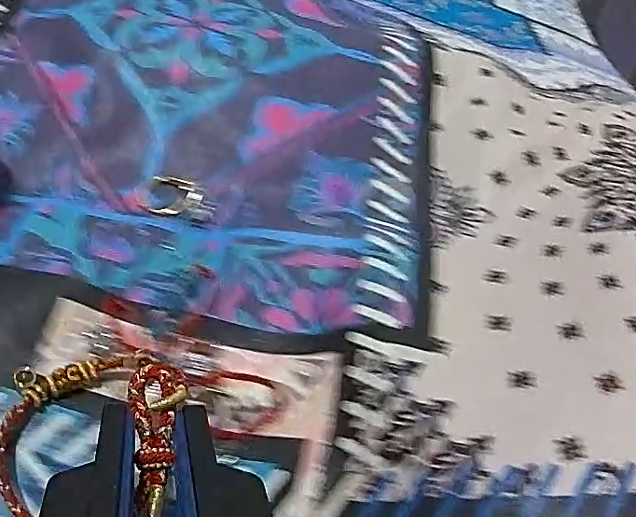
i need the depth for point x=130, y=332
Measure in mm. A rough figure will do. Say it as you would aloud.
=> One hundred sixty-two millimetres.
Point x=186, y=6 is how far from the camera (mm)? A rough figure will do. Say it as you would aloud.
=> Two hundred forty-eight millimetres.
Estimate how far from the lens point x=384, y=224 is. Measure in mm. A rough figure will do. Say it as you would aloud.
=> Two hundred six millimetres.
I need the actual distance from point x=384, y=224 to point x=407, y=152, not the on-screen one. Measure in mm. A rough figure will do. Say it as you would aloud.
=> Forty-one millimetres.
Estimate depth: point x=190, y=452. Measure in mm. A rough figure will do. Say it as you would aloud.
=> Ninety-nine millimetres.
Distance, point x=186, y=6 to point x=130, y=332 (mm)? A rough figure will do. Say it as you would aloud.
=> One hundred sixty-five millimetres.
Can you tell me whether point x=585, y=3 or point x=407, y=152 is closer to the camera?
=> Point x=407, y=152.
Not the pixel distance, the real one: how far is point x=190, y=452 from point x=585, y=3 (mm)? A rough figure will do. Say it as you would aloud.
=> One thousand six hundred nine millimetres.
